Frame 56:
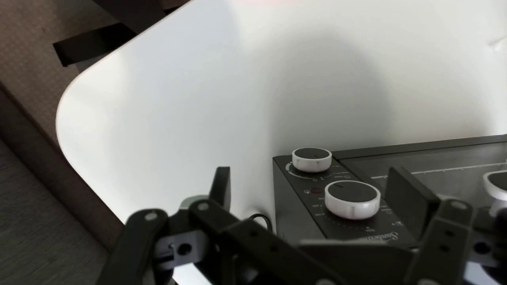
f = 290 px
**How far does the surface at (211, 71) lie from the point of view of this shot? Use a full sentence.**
The picture puts the surface at (211, 71) at a depth of 35 centimeters.

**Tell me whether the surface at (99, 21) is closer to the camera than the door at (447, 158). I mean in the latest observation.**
No.

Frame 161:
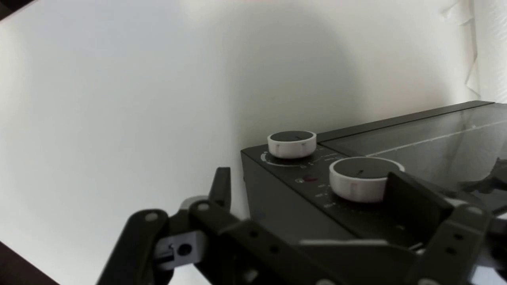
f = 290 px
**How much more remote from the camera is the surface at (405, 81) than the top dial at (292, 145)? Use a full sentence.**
Behind the top dial at (292, 145), at a greater camera distance, sits the surface at (405, 81), by 15 centimeters.

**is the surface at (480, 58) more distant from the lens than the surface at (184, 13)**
Yes.

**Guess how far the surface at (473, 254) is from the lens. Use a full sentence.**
From the viewpoint of this photo, the surface at (473, 254) is 8 centimeters away.

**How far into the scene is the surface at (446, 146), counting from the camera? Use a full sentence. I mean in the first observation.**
Looking through the camera, the surface at (446, 146) is about 39 centimeters away.

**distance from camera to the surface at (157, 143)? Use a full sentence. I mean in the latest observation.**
The distance from the camera to the surface at (157, 143) is 28 centimeters.

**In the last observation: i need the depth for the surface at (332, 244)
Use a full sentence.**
The z-distance from the camera to the surface at (332, 244) is 10 centimeters.

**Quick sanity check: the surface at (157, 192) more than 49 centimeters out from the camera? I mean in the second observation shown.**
No.

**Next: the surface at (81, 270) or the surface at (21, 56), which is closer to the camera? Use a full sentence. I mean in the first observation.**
From the camera's viewpoint, the closer of the surface at (81, 270) and the surface at (21, 56) is the surface at (81, 270).

